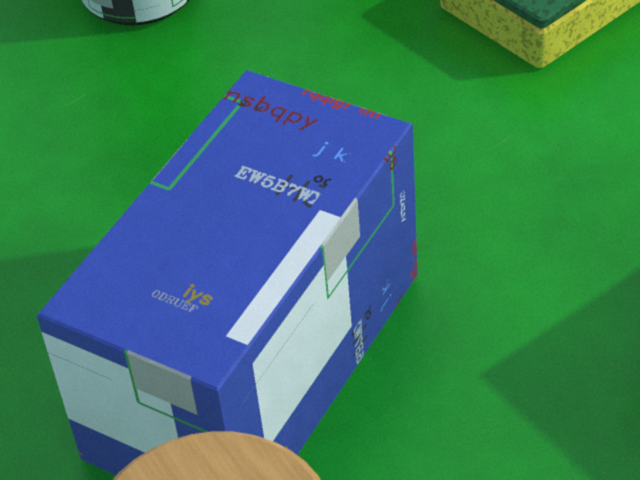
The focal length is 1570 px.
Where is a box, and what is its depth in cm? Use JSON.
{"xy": [239, 277], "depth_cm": 48.6}
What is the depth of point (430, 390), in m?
0.550
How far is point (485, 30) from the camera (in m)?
0.672
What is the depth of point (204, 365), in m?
0.464
